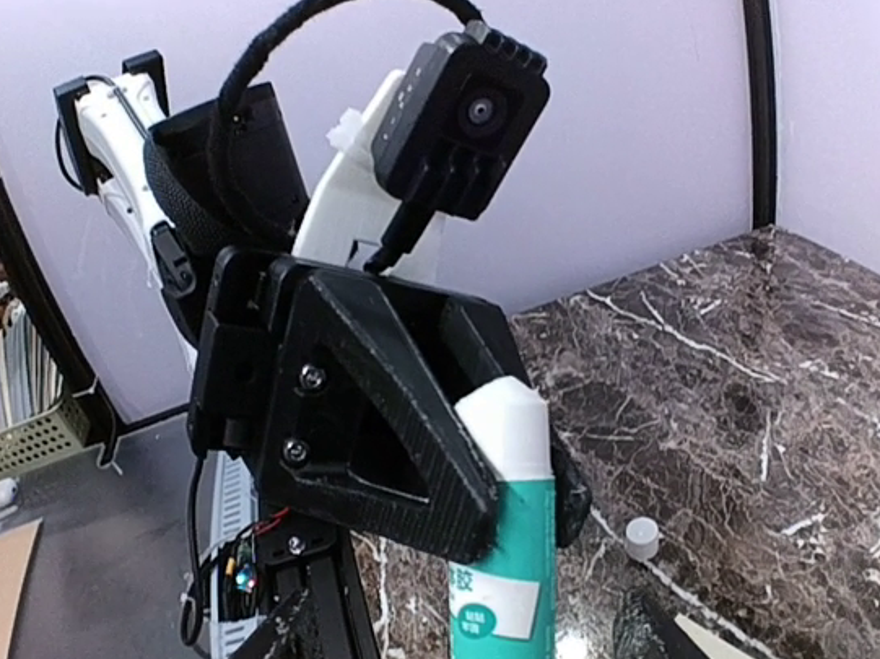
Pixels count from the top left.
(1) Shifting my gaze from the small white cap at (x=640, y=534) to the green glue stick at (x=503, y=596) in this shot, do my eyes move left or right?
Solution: left
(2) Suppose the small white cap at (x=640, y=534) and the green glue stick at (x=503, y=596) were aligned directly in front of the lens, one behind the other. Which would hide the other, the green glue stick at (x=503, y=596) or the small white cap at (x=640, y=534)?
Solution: the green glue stick
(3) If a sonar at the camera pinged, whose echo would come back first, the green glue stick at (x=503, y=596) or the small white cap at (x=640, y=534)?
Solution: the green glue stick
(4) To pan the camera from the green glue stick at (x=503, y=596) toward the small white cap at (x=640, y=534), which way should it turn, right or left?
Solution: right
